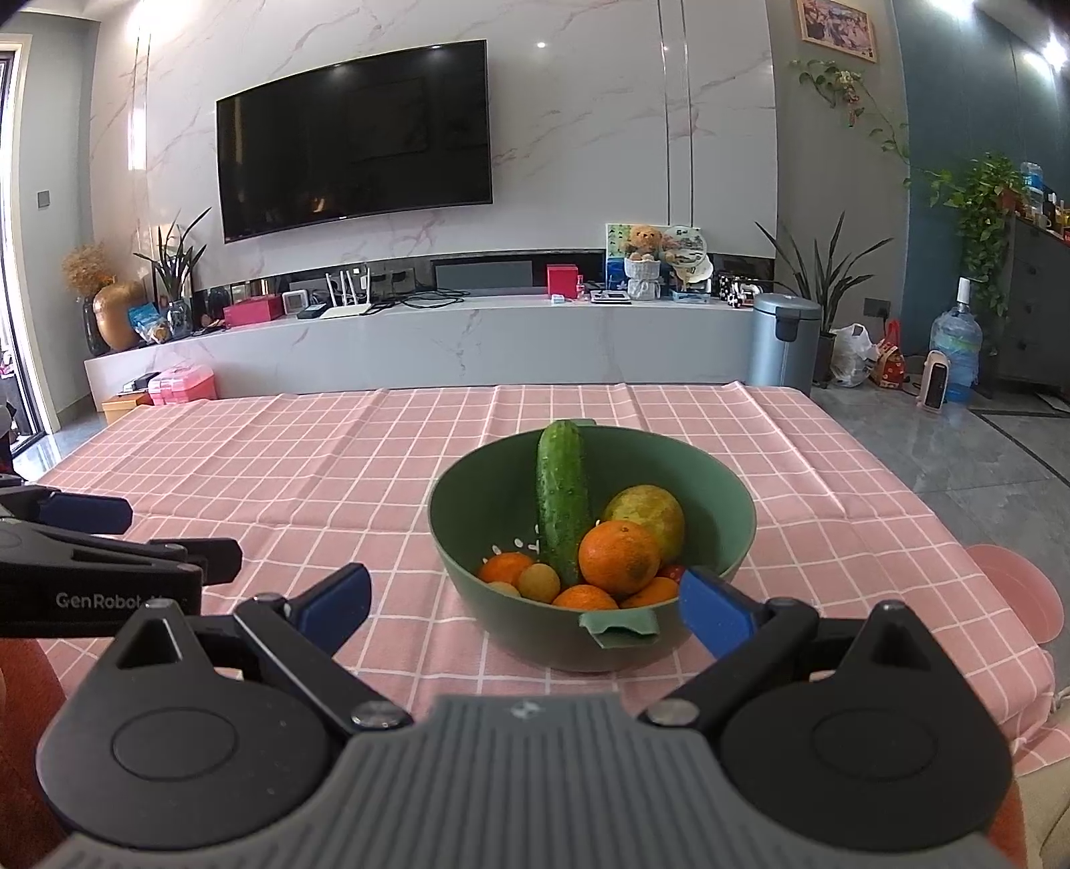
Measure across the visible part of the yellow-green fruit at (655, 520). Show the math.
True size ~ 5.4 cm
Edges: (619, 492), (684, 543)
Size in pixels = sqrt((684 - 619)**2 + (543 - 492)**2) = 83 px
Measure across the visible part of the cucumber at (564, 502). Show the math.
True size ~ 3.4 cm
Edges: (536, 505), (590, 501)
Size in pixels = sqrt((590 - 536)**2 + (505 - 501)**2) = 54 px
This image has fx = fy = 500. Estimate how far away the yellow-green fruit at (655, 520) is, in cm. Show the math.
Distance from the camera = focal length * true size / size in pixels = 500 * 5.4 / 83 = 32.5 cm
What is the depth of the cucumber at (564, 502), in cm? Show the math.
Distance from the camera = focal length * true size / size in pixels = 500 * 3.4 / 54 = 31.5 cm
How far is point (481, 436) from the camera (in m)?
0.55
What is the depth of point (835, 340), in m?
1.76
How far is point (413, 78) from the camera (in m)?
1.45
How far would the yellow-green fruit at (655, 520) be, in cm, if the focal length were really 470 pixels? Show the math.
Distance from the camera = focal length * true size / size in pixels = 470 * 5.4 / 83 = 30.6 cm
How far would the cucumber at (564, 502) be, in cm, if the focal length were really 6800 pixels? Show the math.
Distance from the camera = focal length * true size / size in pixels = 6800 * 3.4 / 54 = 428.1 cm
